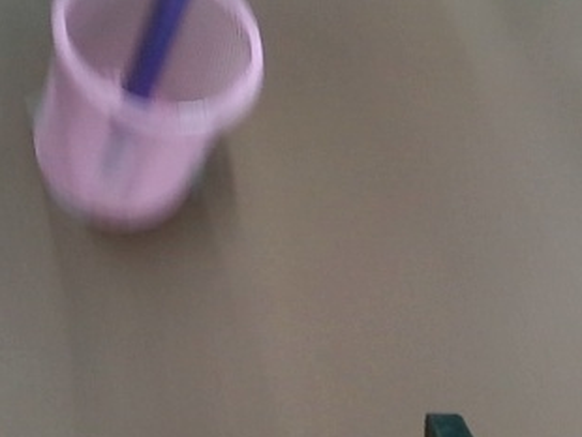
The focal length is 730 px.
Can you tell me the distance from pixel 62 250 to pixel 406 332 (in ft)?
0.617

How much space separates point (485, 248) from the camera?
1.497 ft

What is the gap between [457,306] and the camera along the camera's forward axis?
1.405 feet

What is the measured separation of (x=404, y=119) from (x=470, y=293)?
120 mm

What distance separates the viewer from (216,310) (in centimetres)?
36.7

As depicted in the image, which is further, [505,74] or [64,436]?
[505,74]

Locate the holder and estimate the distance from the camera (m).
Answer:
(121,139), 0.288 m

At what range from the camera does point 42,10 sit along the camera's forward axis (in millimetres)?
400

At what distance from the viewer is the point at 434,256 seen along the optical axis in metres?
0.438

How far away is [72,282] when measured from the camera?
0.342 m

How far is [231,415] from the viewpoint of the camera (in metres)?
0.347

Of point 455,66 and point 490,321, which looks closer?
point 490,321

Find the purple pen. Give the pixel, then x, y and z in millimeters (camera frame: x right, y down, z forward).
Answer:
(164, 14), at (-52, -84, 291)

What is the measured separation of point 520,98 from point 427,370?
23.5cm

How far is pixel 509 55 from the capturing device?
551mm

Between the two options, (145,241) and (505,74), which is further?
(505,74)

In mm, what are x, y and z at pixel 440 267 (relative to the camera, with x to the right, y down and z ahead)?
(87, 28, 436)

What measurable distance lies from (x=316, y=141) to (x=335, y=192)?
3.4 cm

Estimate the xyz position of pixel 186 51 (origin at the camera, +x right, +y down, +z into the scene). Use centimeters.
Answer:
(-4.8, -7.7, 32.6)
